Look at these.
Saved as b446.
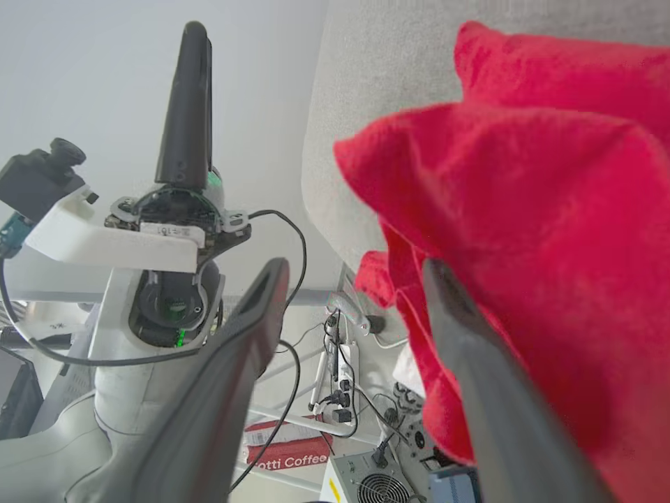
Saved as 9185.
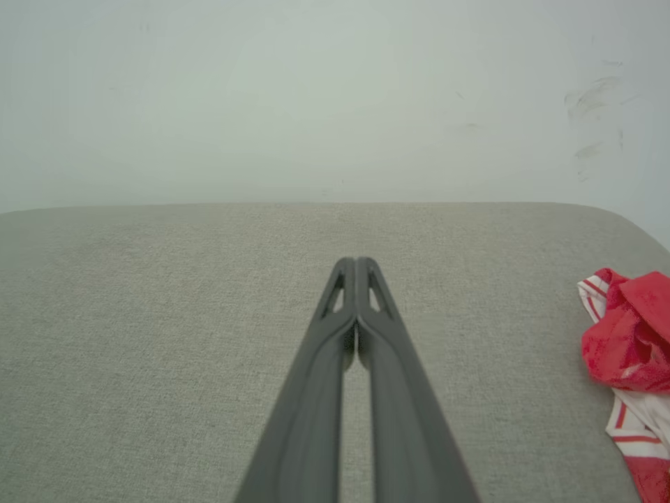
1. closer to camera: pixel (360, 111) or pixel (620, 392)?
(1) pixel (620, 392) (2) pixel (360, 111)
1
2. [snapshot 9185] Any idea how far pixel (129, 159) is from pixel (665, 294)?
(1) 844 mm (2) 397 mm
1
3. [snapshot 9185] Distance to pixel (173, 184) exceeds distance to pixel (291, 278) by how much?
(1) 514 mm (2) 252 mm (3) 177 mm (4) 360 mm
4
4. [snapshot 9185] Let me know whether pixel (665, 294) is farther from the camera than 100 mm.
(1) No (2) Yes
2
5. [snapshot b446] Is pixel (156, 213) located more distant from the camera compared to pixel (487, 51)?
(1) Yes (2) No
1
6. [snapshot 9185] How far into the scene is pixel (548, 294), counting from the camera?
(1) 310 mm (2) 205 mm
1
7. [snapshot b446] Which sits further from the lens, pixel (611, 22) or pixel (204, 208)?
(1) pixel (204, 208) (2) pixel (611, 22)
1
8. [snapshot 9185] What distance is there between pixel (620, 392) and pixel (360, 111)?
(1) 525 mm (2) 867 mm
1
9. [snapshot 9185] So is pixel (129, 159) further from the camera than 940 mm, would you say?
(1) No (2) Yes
1
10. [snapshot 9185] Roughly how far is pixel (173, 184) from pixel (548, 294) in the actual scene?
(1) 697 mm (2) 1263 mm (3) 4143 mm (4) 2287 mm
1
